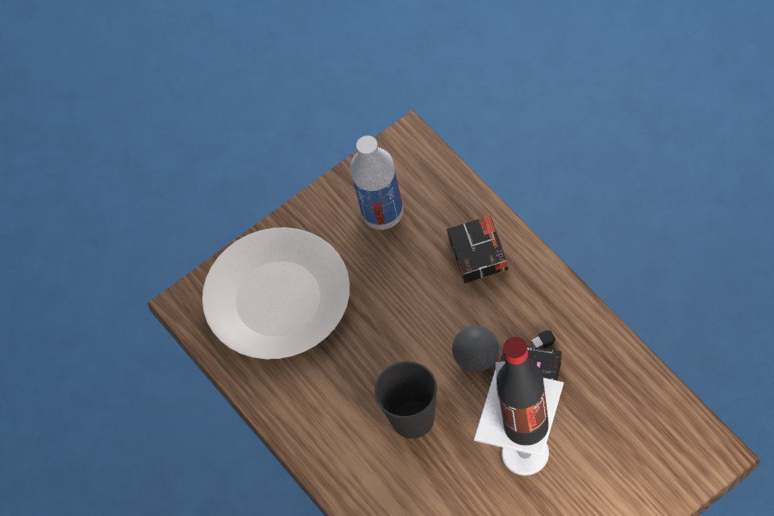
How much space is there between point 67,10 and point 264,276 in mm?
1414

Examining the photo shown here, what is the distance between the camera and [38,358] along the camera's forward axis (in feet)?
13.39

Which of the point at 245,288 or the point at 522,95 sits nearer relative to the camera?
the point at 245,288

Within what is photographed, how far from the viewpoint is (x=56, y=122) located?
14.222ft

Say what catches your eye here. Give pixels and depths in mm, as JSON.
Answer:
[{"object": "plate", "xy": [276, 293], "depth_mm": 3229}, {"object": "box", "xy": [477, 249], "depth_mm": 3197}]

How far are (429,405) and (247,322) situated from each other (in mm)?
349

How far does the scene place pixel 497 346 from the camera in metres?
3.10

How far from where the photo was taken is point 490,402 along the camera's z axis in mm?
2946

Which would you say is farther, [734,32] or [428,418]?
[734,32]

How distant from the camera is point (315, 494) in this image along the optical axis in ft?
10.07

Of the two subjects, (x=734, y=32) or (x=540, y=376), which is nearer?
(x=540, y=376)

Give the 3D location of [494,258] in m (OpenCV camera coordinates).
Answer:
(0.157, 0.001, 3.186)

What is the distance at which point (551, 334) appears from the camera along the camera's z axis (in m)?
3.13

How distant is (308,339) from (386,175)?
0.863 feet

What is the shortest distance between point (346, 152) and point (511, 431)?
1.43 meters

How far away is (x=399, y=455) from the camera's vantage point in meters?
3.08

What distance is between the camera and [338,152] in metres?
4.22

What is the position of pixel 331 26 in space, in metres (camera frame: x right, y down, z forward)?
(-0.110, -0.462, 4.371)
